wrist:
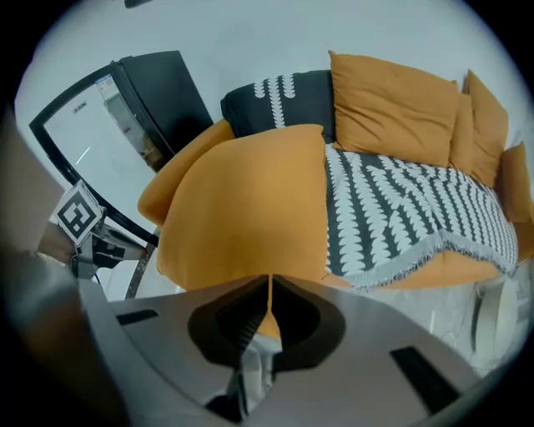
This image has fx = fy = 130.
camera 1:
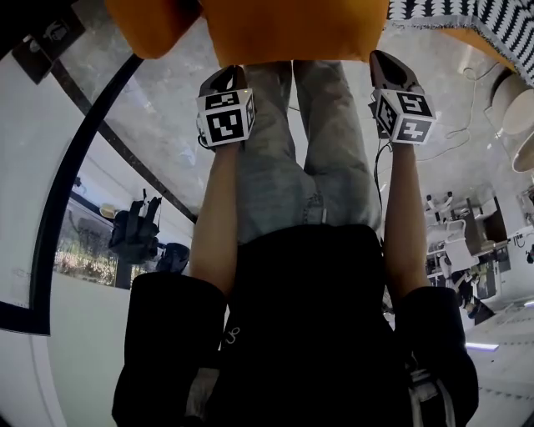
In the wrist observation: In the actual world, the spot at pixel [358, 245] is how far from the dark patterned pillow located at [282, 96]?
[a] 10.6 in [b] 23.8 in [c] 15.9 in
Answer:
[b]
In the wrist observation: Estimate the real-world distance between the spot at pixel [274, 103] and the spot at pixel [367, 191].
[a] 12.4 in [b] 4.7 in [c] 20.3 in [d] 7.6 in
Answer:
[c]
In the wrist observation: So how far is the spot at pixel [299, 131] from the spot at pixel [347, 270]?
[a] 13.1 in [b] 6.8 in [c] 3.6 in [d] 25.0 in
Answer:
[a]
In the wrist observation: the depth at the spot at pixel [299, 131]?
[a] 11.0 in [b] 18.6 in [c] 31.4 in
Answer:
[a]
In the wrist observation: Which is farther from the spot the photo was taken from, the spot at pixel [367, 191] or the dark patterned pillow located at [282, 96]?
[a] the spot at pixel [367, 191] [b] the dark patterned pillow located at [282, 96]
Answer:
[b]
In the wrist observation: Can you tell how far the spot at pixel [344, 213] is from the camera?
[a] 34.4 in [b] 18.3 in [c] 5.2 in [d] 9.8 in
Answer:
[d]
